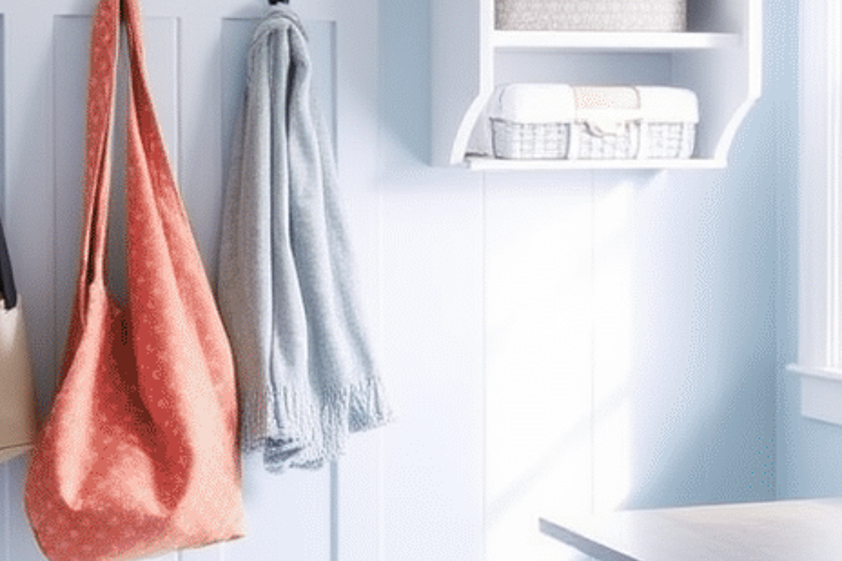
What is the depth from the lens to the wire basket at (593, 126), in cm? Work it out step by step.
Edges: (489, 121), (697, 124)
Real span across the line of sight ≈ 30.4 cm
Span in the image = √((697 − 489)² + (124 − 121)²) = 208 px
Focal length ≈ 1920 px
Distance = focal length × real span ÷ span in the image = 1920 × 30.4 ÷ 208 = 280.6 cm
